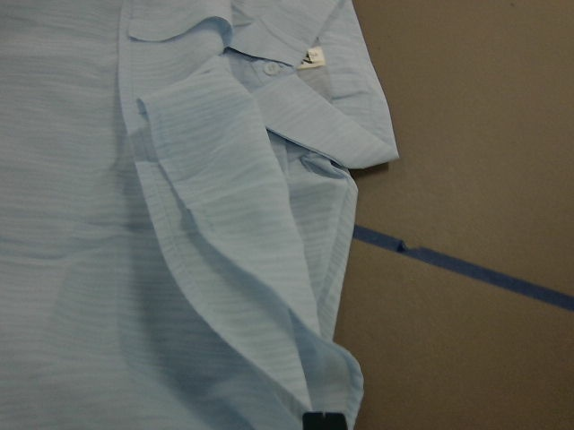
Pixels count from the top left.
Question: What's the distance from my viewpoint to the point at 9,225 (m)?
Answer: 0.227 meters.

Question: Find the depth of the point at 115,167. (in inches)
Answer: 10.0 inches.

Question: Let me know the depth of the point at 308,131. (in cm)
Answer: 29.0 centimeters.

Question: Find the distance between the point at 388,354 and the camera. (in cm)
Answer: 21.8 centimeters.

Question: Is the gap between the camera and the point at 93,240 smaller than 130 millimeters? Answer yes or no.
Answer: No.

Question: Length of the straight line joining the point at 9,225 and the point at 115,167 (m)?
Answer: 0.064 meters.

